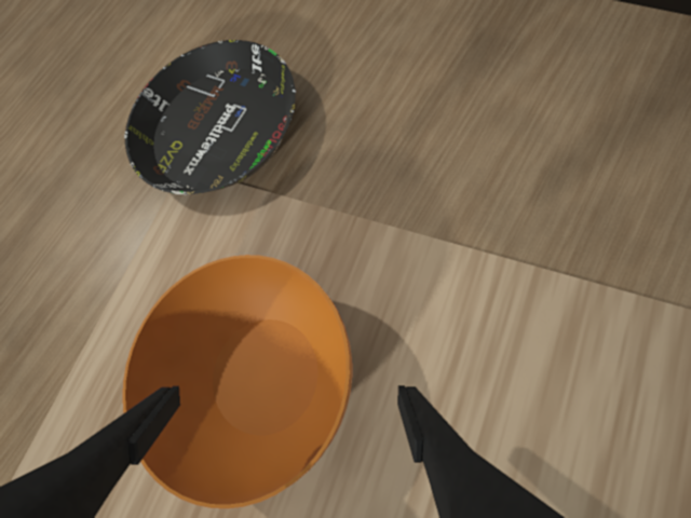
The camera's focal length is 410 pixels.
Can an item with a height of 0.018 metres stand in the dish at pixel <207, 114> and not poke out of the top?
No.

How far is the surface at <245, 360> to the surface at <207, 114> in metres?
0.155

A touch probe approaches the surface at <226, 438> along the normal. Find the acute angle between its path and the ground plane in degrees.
54

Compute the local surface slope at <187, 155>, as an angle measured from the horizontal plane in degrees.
0

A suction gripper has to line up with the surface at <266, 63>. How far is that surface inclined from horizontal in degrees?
55

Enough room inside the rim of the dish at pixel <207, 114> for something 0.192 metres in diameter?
No.

